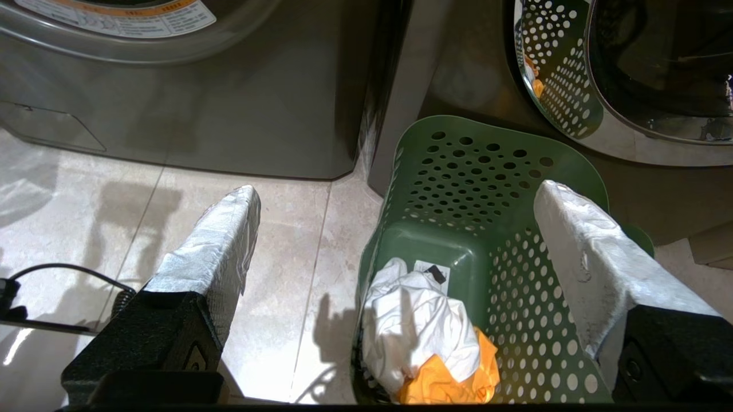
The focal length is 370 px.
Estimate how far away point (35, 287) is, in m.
0.613
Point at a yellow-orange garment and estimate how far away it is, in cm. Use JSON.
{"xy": [433, 388], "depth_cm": 48.3}
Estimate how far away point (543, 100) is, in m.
0.410
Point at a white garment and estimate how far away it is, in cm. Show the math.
Pixel: (416, 324)
Edges: (364, 332), (465, 312)
Size in the image = sqrt((465 - 364)**2 + (332 - 312)**2) = 103 px
True size ~ 15.6 cm
Distance from the camera = focal length * true size / size in the image = 370 * 15.6 / 103 = 56.0 cm
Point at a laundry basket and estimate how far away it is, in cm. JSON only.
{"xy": [472, 166], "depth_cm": 54.1}
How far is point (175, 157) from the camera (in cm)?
68.9
